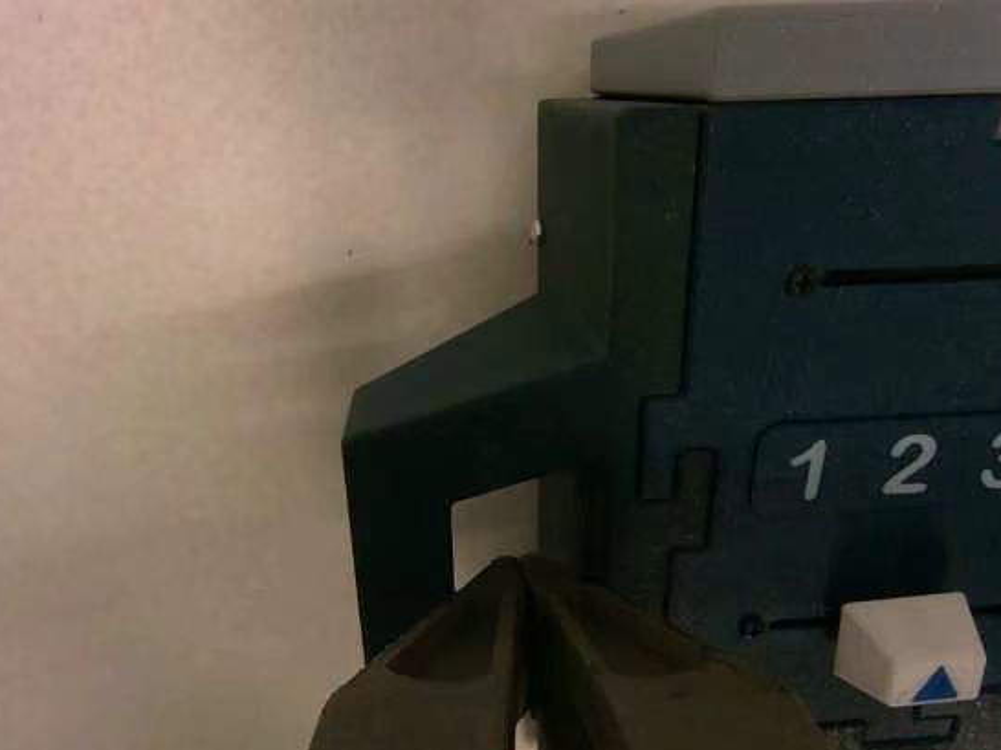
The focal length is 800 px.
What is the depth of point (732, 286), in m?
0.10
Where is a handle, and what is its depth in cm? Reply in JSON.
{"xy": [431, 461], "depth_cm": 11.5}
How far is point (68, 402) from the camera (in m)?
0.16
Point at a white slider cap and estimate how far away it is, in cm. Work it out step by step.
Position in the image: (910, 650)
Endpoints: (902, 596), (913, 706)
Apparent span = √((913 − 902)² + (706 − 596)²) = 111 px
Real span ≈ 1.5 cm
Distance = focal length × real span ÷ apparent span = 800 × 1.5 ÷ 111 = 10.8 cm
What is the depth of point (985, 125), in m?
0.09
